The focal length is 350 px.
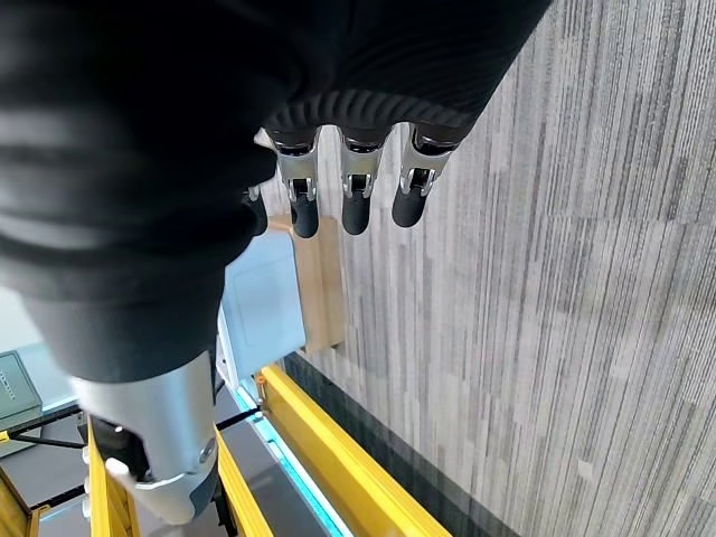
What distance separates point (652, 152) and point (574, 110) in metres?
0.103

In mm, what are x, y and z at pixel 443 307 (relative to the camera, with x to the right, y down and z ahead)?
(223, 46, 761)

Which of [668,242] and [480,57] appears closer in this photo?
[480,57]

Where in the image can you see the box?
(265, 292)

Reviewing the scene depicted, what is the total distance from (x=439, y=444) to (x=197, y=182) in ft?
3.295

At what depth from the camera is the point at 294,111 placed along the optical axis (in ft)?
0.253

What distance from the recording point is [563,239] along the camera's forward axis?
0.512m

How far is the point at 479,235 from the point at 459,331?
22.2 centimetres

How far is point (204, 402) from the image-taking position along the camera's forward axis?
75 mm

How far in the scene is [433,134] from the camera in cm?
10.9

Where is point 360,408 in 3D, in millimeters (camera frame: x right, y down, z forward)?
(70, 428, 1228)

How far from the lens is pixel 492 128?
537mm

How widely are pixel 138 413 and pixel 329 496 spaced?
140.3 centimetres

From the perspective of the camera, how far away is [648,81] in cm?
38.2

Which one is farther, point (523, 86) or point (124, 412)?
point (523, 86)

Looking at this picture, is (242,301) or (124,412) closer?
(124,412)

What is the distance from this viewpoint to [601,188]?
1.486ft

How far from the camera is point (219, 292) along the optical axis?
0.068 meters
